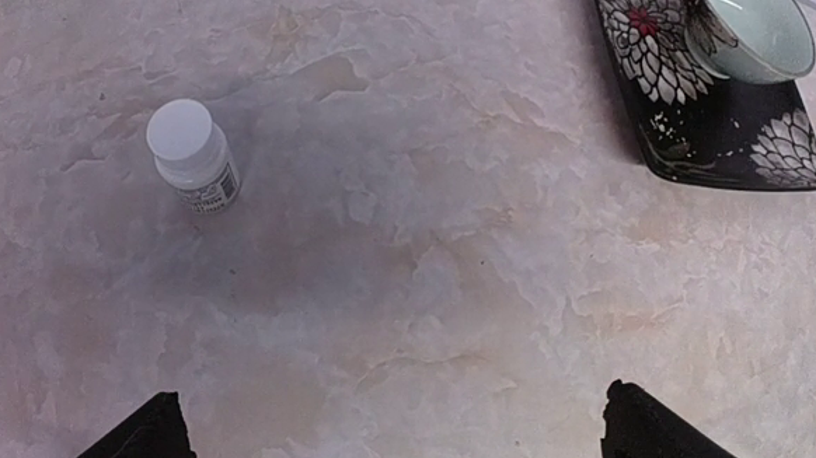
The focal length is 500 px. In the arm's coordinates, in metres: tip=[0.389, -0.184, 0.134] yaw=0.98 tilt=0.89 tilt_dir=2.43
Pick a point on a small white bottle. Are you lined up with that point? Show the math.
Small white bottle: at (194, 158)
Going straight down, the gripper lands at: (355, 404)
Gap right in the picture ≈ -0.069 m
Gap up in the picture ≈ 0.092 m
Picture right, in the arm's axes = (cos(yaw), sin(yaw)) = (cos(0.98), sin(0.98)) = (0.557, 0.830)
Picture up, in the arm's axes = (-sin(yaw), cos(yaw)) = (-0.830, 0.557)
Move = gap right × picture right + gap up × picture up = -0.069 × (0.557, 0.830) + 0.092 × (-0.830, 0.557) = (-0.115, -0.006) m
Goal = tip + move = (0.389, -0.184) + (-0.115, -0.006) = (0.274, -0.190) m
Length of the move = √((-0.115)² + (-0.006)²) = 0.115 m
Lined up (within 0.02 m)? 0.115 ≥ 0.02, so no
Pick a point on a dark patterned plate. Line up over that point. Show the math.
Dark patterned plate: at (717, 133)
Going straight down, the gripper lands at: (355, 404)
Gap right in the picture ≈ 0.239 m
Gap up in the picture ≈ 0.150 m
Picture right, in the arm's axes = (cos(yaw), sin(yaw)) = (cos(0.98), sin(0.98)) = (0.557, 0.830)
Picture up, in the arm's axes = (-sin(yaw), cos(yaw)) = (-0.830, 0.557)
Move = gap right × picture right + gap up × picture up = 0.239 × (0.557, 0.830) + 0.150 × (-0.830, 0.557) = (0.009, 0.282) m
Goal = tip + move = (0.389, -0.184) + (0.009, 0.282) = (0.398, 0.098) m
Length of the move = √(0.009² + 0.282²) = 0.282 m
Lined up before the move (within 0.02 m)? 0.282 ≥ 0.02, so no
